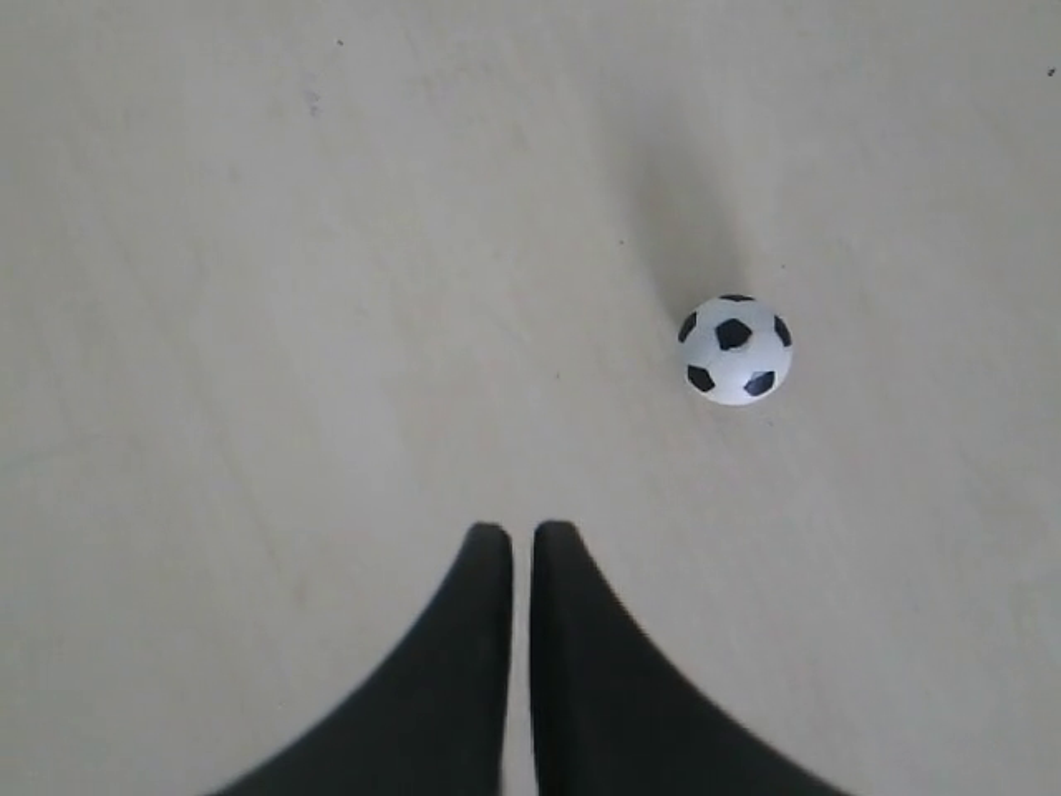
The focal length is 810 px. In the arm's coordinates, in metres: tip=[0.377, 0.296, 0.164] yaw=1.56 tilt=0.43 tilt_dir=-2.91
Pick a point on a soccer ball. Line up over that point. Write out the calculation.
Soccer ball: at (735, 340)
Going straight down, the gripper lands at: (568, 484)
Offset right in the picture: about 0.050 m
Offset up in the picture: about 0.048 m
Picture right, in the arm's axes = (cos(yaw), sin(yaw)) = (cos(1.56), sin(1.56)) = (0.011, 1.000)
Picture up, in the arm's axes = (-sin(yaw), cos(yaw)) = (-1.000, 0.011)
Move = offset right * picture right + offset up * picture up = 0.050 * (0.011, 1.000) + 0.048 * (-1.000, 0.011) = (-0.047, 0.051) m
Target = tip + move = (0.377, 0.296) + (-0.047, 0.051) = (0.330, 0.347) m
Length of the move = sqrt((-0.047)^2 + 0.051^2) = 0.069 m
Already lined up (within 0.02 m)? 0.069 >= 0.02, so no
